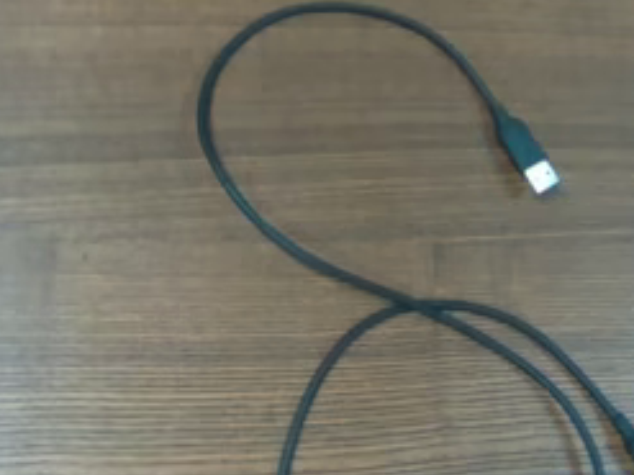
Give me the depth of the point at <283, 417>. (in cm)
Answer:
34.2 cm
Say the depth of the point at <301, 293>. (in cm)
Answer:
36.0 cm
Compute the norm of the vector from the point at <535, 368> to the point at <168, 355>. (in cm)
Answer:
16.0 cm
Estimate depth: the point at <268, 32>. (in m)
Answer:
0.396 m
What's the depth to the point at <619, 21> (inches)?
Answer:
17.7 in
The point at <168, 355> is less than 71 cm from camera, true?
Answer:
yes
